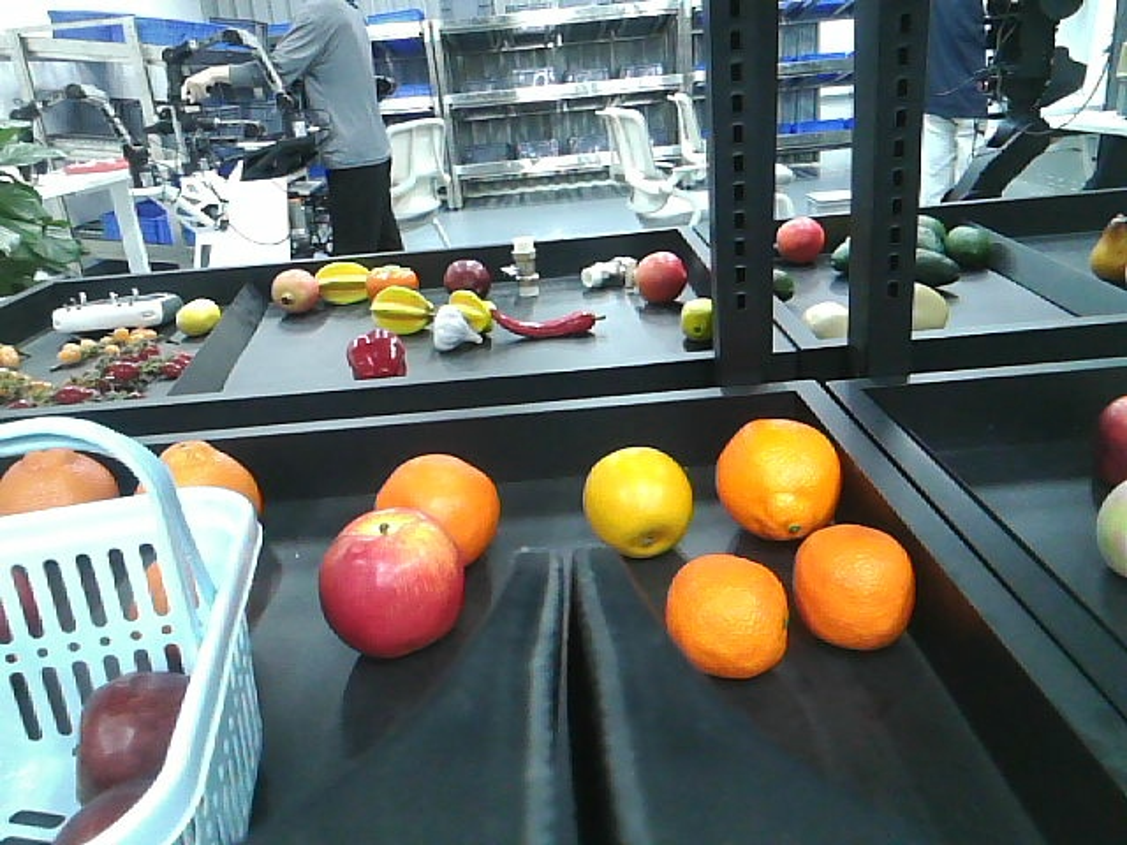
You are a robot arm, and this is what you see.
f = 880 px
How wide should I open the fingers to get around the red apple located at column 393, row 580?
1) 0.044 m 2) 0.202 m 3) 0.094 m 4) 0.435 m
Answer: 3)
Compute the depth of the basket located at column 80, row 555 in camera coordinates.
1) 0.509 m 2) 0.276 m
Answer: 1)
